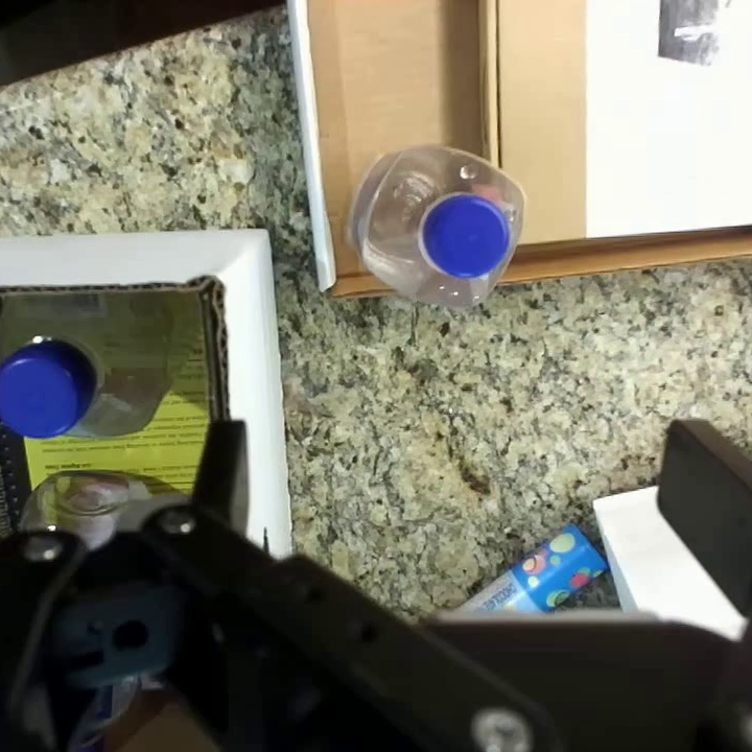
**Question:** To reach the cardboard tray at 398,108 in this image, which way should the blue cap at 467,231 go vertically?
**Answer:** up

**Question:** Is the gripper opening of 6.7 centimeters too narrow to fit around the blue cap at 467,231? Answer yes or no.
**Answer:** no

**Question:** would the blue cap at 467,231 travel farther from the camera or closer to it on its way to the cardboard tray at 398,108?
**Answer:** farther

